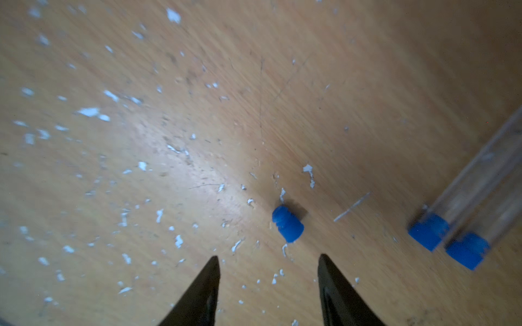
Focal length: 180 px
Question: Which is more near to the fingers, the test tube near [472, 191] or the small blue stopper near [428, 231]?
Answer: the small blue stopper

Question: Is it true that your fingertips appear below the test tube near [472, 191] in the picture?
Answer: yes

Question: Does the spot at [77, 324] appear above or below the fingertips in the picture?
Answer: below

